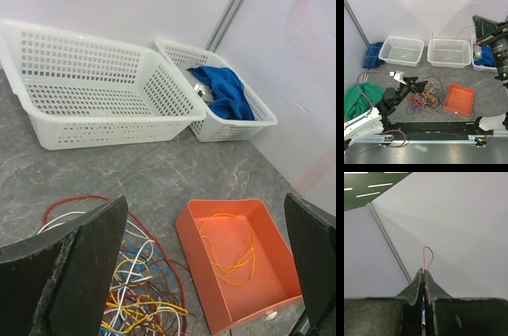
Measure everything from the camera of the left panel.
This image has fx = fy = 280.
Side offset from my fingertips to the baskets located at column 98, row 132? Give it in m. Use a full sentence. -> To line the gripper up with the baskets located at column 98, row 132, it needs to move 0.184 metres left.
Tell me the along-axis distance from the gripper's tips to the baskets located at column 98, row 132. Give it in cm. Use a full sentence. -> Moving straight along its axis, the tool tip reaches the level of the baskets located at column 98, row 132 after 26.4 centimetres.
